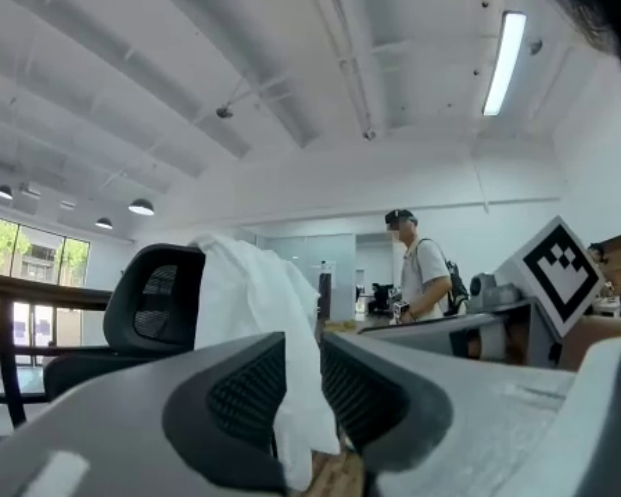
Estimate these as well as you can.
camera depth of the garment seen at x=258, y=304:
9.0 in
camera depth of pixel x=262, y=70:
81.5 in
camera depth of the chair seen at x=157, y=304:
10.1 in
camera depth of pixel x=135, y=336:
8.8 in
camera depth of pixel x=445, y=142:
99.1 in
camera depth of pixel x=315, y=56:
72.4 in
